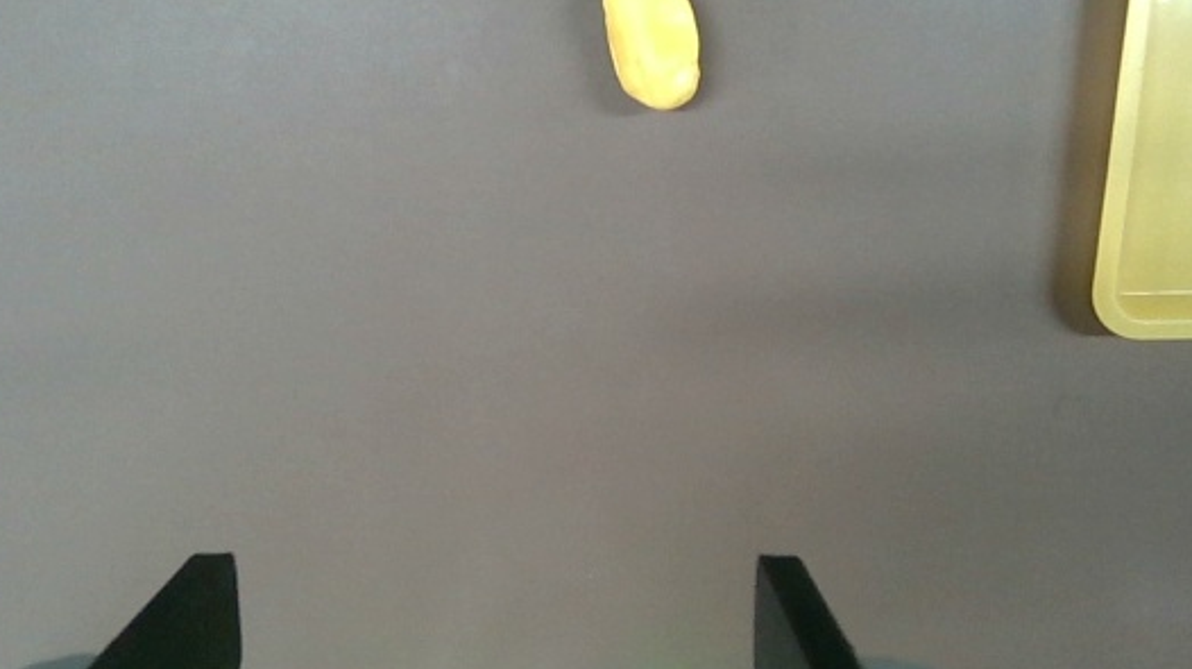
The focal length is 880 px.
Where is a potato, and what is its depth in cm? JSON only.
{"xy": [653, 37], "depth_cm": 53.5}
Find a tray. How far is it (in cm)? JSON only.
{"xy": [1181, 139], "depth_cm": 57.4}
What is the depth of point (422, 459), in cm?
66.7
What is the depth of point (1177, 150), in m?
0.576
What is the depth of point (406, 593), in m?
0.695
